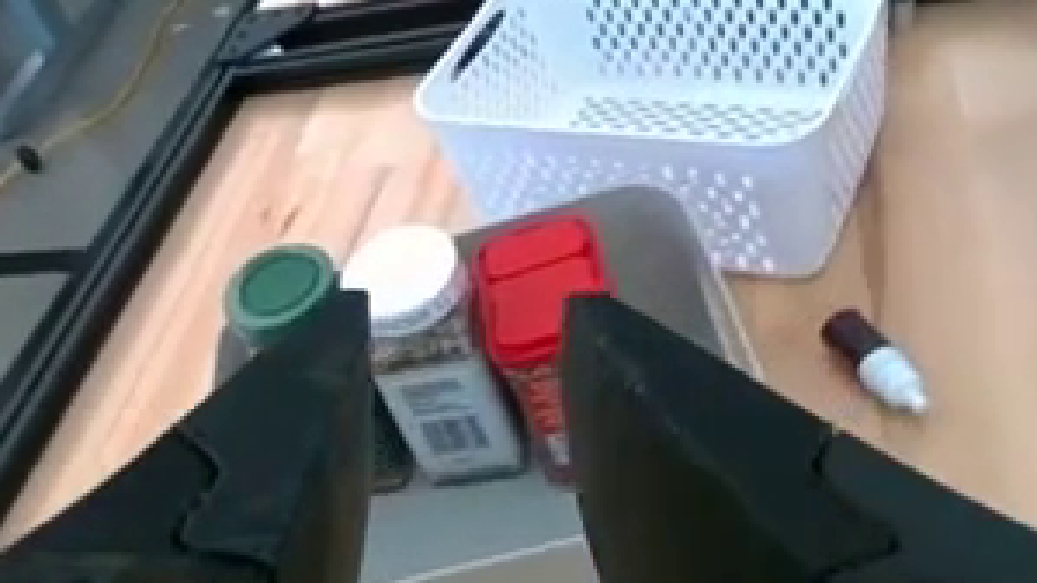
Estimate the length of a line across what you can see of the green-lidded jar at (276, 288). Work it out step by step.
Actual size ~ 4.3 cm
Edge pixels: (234, 326), (319, 250)
Size in the image = sqrt((319 - 234)**2 + (326 - 250)**2) = 114 px
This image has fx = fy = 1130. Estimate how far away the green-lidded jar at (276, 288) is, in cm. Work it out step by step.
Depth = focal length * actual size / size in the image = 1130 * 4.3 / 114 = 42.6 cm
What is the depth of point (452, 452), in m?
0.444
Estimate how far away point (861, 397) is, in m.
0.428
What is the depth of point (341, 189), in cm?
65.4
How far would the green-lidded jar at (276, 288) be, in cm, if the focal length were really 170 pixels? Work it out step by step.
Depth = focal length * actual size / size in the image = 170 * 4.3 / 114 = 6.4 cm
